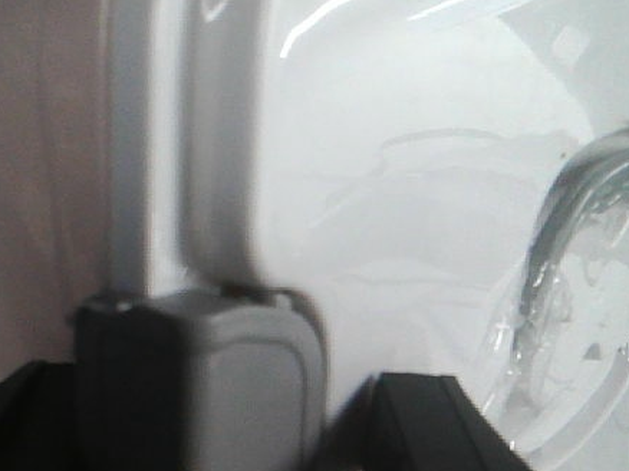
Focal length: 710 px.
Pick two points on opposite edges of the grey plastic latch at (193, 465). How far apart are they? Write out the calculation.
Real size ≈ 3.0 cm
Edges: (91, 465), (305, 465)
Size in the image = 305 − 91 = 214 px
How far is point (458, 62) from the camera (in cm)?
10.9
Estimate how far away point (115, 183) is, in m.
0.09
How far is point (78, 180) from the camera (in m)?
0.09
